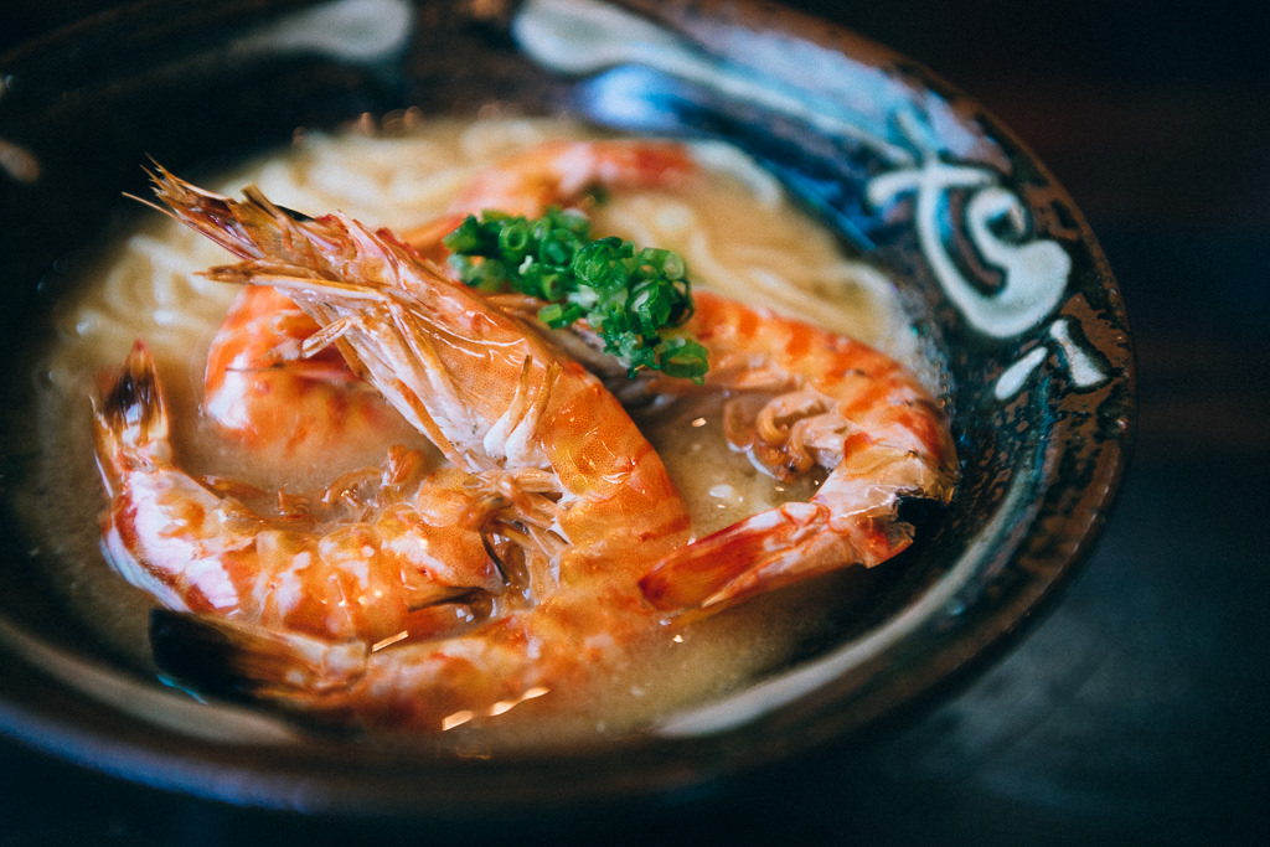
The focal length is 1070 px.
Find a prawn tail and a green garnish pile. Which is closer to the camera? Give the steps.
Prawn tail: pixel (769, 554), depth ≈ 15.8 cm
Green garnish pile: pixel (587, 284), depth ≈ 18.0 cm
Comparison: 15.8 < 18.0
Closer: prawn tail
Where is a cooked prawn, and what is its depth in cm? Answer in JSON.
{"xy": [490, 440], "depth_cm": 16.9}
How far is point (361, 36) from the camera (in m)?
0.251
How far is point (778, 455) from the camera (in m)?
0.188
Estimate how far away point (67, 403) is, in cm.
19.6
